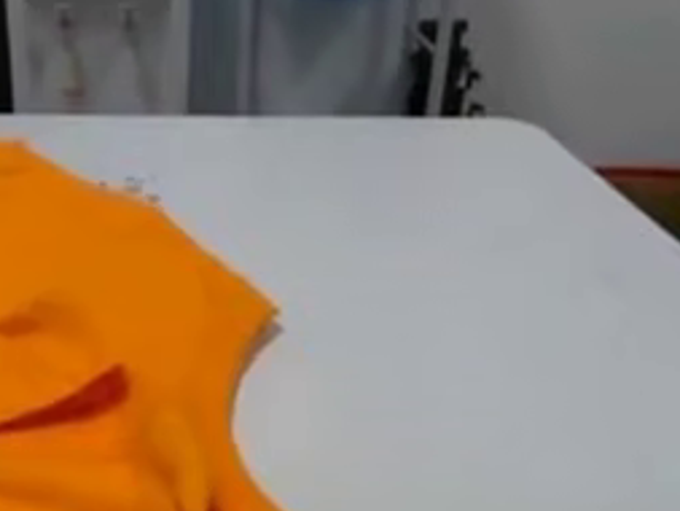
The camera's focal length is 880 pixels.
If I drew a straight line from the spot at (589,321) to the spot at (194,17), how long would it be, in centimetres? It comes to 155cm.
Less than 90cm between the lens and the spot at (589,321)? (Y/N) Y.
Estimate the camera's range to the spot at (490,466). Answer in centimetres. Depth: 30cm.
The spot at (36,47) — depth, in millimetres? 1430mm or so.
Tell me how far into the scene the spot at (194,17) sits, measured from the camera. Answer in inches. Close to 71in.
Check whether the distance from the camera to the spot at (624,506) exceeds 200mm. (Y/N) Y.
